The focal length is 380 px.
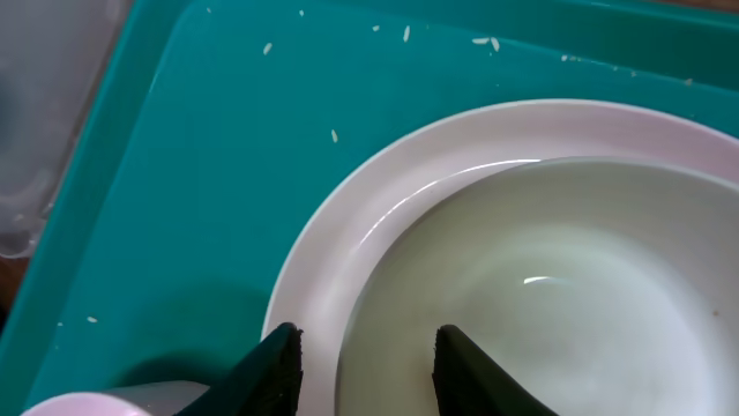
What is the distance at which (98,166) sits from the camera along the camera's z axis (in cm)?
18.8

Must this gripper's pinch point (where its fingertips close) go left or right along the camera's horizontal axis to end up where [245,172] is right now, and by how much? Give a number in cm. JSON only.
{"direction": "left", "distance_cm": 5.5}

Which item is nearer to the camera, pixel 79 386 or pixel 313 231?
pixel 313 231

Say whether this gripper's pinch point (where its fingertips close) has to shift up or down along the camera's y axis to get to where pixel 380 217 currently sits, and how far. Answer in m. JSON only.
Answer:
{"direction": "up", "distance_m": 0.031}

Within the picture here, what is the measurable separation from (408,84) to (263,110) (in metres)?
0.067

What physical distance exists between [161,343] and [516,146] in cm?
17.4

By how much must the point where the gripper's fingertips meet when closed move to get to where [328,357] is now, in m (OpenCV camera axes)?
(-0.013, 0.019, 0.039)

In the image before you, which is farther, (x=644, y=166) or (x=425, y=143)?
(x=425, y=143)

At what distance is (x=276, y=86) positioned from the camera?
6.78 inches

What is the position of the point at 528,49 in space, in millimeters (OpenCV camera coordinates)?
(63, -61, 144)

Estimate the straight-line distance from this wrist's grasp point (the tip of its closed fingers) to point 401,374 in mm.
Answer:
40

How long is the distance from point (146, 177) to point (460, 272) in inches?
6.27

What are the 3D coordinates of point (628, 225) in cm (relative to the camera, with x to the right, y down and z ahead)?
(7.9, 0.6, 11.2)

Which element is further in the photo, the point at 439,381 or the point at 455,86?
the point at 455,86

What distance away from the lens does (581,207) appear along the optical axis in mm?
115

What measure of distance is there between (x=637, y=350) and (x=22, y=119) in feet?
1.025

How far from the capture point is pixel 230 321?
16.3cm

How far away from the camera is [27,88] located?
8.53 inches

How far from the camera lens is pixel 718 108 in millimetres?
124

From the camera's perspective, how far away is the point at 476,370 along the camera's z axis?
0.068 meters

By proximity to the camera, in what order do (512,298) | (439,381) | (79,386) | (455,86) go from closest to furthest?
1. (439,381)
2. (512,298)
3. (455,86)
4. (79,386)

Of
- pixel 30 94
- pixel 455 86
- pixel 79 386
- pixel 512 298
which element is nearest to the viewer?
pixel 512 298

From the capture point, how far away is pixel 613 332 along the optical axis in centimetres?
11.5

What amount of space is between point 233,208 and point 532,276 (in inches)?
4.98

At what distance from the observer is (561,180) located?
11.3cm

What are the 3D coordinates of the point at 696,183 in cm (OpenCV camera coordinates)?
(8.9, -0.6, 10.0)

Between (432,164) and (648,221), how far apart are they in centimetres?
6.7
